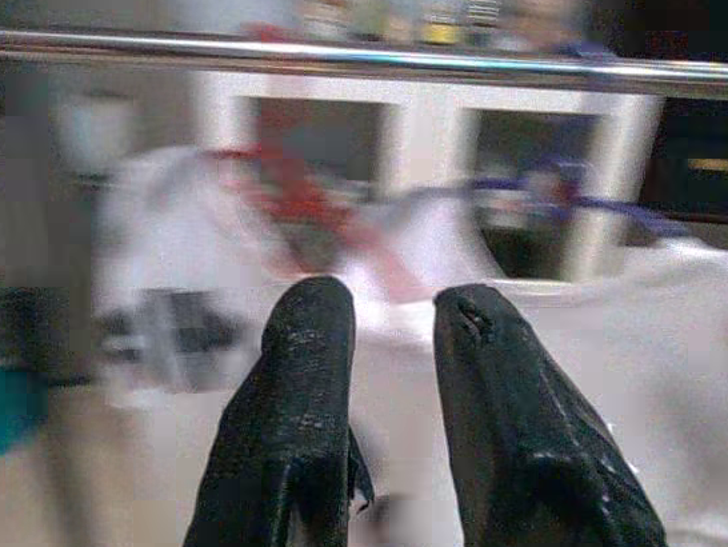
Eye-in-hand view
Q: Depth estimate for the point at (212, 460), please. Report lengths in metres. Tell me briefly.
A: Maybe 0.063 m.
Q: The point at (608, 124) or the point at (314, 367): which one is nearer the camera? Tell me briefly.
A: The point at (314, 367) is in front.
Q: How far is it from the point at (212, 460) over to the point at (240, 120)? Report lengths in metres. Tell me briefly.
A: Around 0.837 m.
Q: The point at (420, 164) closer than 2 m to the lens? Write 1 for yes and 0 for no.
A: 1
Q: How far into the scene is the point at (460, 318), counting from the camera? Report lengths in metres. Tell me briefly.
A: I'd say 0.084 m.
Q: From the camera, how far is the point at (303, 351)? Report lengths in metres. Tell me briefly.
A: Roughly 0.072 m.
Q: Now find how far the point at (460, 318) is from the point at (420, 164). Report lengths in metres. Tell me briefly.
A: 0.823 m
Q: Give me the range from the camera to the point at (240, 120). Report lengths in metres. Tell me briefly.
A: The camera is 0.839 m from the point at (240, 120).
